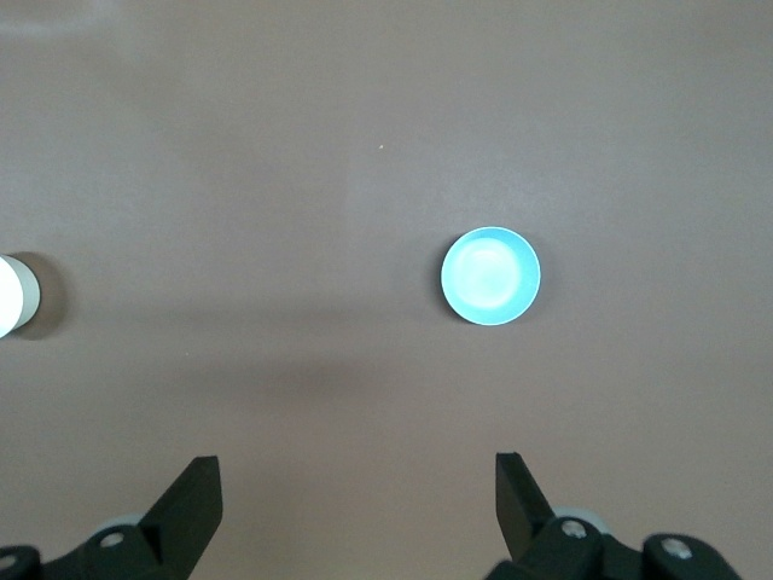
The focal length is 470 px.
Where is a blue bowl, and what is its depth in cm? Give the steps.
Pixel: (492, 278)
Edges: (440, 276), (540, 276)
Apparent size = 540 - 440 = 100 px
Real size ≈ 12.5 cm
Distance = focal length · real size / apparent size = 470 · 12.5 / 100 = 58.8 cm
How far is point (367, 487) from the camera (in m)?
0.646
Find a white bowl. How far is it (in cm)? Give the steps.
Pixel: (11, 296)
Edges: (21, 261), (21, 326)
Apparent size = 326 - 261 = 65 px
Real size ≈ 8.4 cm
Distance = focal length · real size / apparent size = 470 · 8.4 / 65 = 60.7 cm
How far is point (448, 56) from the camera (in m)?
0.585
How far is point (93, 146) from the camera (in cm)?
61.1
